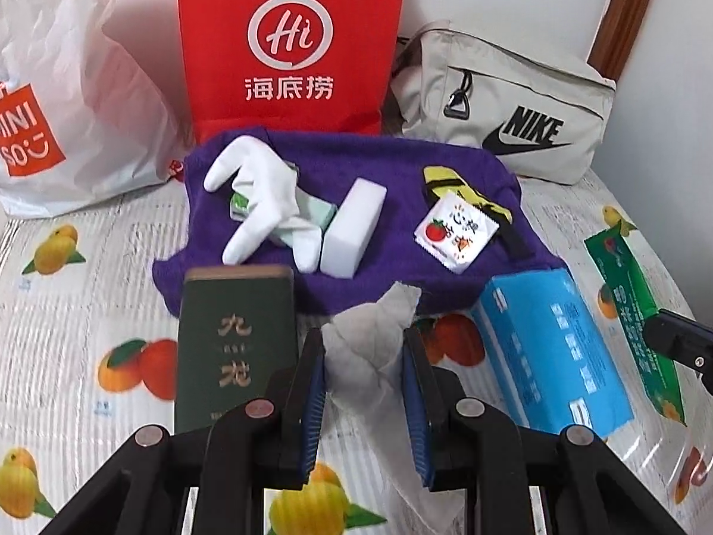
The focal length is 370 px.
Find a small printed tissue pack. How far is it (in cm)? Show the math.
Pixel: (455, 235)
Endpoints: (428, 213), (480, 252)
Apparent size = sqrt((480 - 428)^2 + (252 - 213)^2) = 65 px
True size ≈ 6.4 cm
Distance from the camera = focal length * true size / apparent size = 370 * 6.4 / 65 = 36.4 cm
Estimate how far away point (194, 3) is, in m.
0.267
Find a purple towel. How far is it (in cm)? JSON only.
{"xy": [369, 166], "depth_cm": 42.9}
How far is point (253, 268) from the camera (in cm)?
24.4
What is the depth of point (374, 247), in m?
0.350
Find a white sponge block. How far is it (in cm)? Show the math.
Pixel: (354, 229)
Endpoints: (333, 220), (370, 238)
Apparent size = sqrt((370 - 333)^2 + (238 - 220)^2) = 41 px
True size ≈ 3.4 cm
Distance from the camera = focal length * true size / apparent size = 370 * 3.4 / 41 = 30.7 cm
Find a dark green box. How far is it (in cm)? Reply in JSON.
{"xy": [235, 345], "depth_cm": 20.5}
